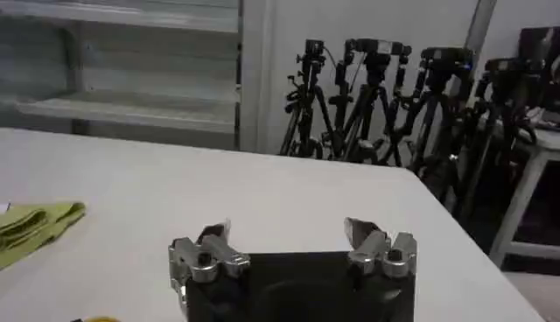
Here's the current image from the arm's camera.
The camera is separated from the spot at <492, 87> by 1.206 meters.
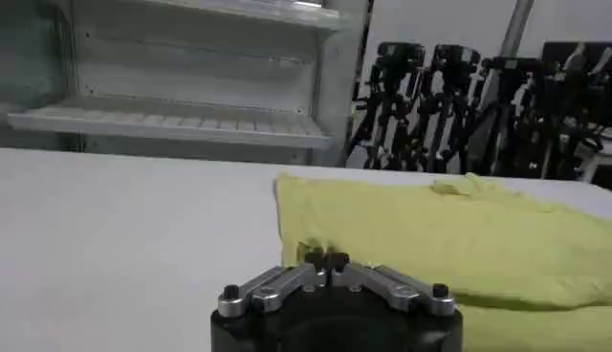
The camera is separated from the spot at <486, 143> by 1.381 meters.
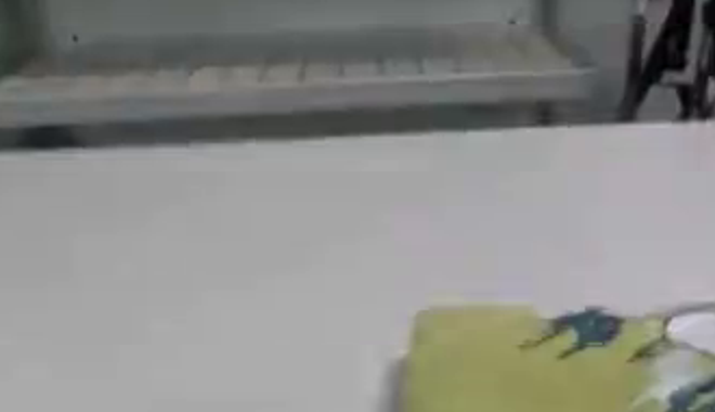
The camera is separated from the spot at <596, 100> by 1.000 meters.
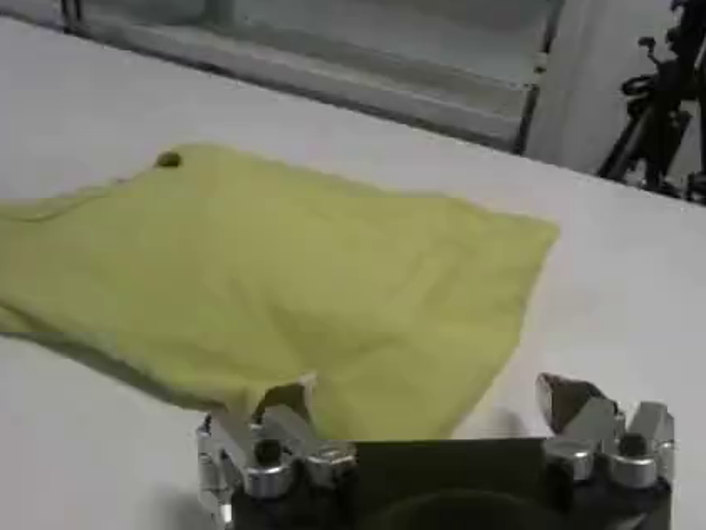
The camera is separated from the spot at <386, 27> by 1.417 meters.
